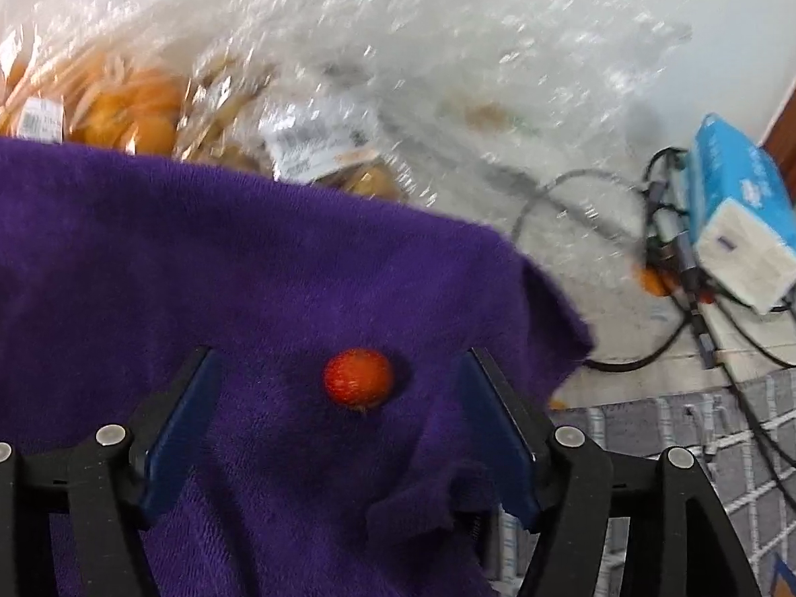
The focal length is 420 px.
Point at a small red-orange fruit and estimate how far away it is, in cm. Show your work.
Position in the image: (359, 377)
Edge pixels: (323, 379), (394, 379)
Span in pixels = 394 − 323 = 71 px
Physical span ≈ 2.4 cm
Distance = focal length × physical span ÷ span in pixels = 420 × 2.4 ÷ 71 = 14.2 cm
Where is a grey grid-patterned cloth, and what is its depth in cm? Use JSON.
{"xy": [669, 434], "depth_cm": 13.0}
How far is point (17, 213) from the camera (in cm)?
18.2
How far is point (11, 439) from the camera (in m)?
0.117
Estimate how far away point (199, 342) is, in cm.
15.4
